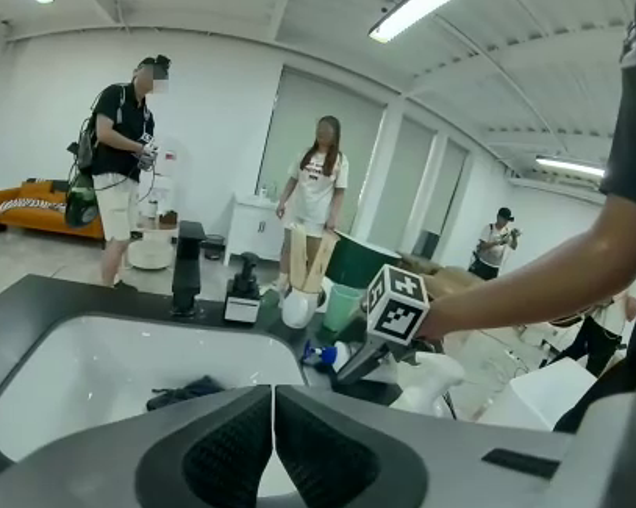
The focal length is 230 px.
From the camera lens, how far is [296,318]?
1.561 feet

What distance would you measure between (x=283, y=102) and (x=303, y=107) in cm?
27.5

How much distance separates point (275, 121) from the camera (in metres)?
2.83

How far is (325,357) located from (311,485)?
335 millimetres

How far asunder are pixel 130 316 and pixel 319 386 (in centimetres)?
37.0

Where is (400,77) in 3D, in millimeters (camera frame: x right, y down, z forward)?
(1216, -2395, 2870)

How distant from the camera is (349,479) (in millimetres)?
60

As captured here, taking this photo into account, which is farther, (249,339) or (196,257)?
(249,339)

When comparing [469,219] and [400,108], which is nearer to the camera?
[400,108]

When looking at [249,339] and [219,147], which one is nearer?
[249,339]

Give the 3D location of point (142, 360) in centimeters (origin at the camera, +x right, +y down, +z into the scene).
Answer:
(-32.9, 20.6, 34.7)

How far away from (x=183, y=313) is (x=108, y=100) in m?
1.44

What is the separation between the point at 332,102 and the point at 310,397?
3608 mm

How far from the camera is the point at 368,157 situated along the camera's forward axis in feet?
11.29

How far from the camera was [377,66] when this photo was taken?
2731 mm

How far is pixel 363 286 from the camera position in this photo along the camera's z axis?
3221 millimetres

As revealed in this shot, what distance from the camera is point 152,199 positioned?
6.554 ft

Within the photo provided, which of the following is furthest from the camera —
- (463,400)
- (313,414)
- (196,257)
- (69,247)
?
(69,247)

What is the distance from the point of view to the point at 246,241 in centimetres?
260.9

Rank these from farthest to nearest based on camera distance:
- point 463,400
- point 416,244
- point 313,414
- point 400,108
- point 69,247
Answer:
point 416,244
point 400,108
point 69,247
point 463,400
point 313,414

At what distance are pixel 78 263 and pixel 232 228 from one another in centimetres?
167.0

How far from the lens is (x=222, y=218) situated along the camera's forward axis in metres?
2.82

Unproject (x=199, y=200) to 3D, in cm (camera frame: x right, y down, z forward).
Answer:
(-143.6, -68.2, 264.0)
